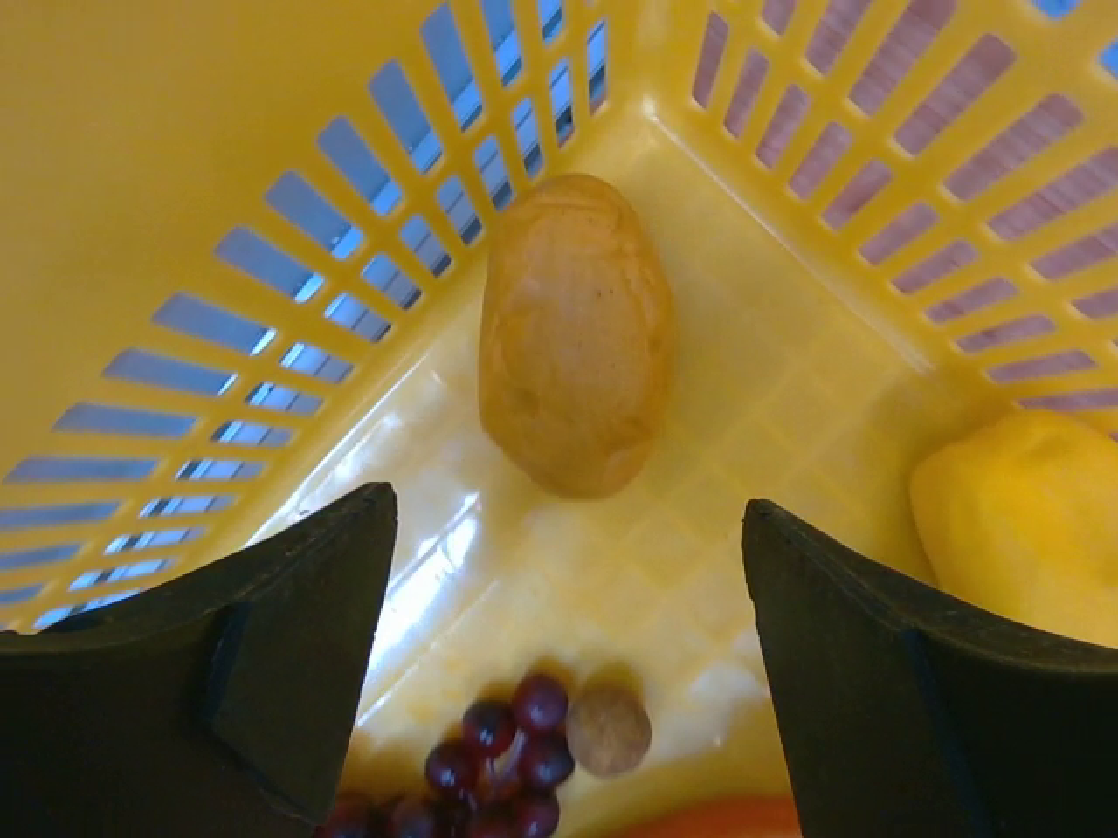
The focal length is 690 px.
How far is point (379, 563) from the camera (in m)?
0.141
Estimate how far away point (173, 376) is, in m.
0.154
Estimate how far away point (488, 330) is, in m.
0.186
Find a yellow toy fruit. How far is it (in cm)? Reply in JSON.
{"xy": [1015, 505], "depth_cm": 18.0}
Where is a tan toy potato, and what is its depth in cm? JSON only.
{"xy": [577, 313], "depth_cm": 17.6}
